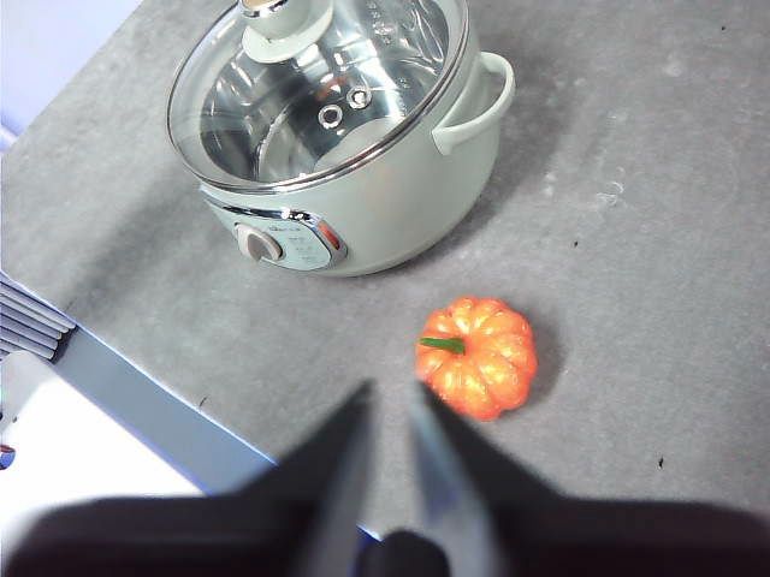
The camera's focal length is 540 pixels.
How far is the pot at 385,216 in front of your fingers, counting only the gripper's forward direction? 259 millimeters.
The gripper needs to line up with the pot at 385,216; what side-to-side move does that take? Left 6 millimeters.
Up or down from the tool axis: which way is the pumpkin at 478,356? Down.
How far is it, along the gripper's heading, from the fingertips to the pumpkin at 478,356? 186 millimeters.
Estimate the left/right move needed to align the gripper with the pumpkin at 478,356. Right 53 millimeters.
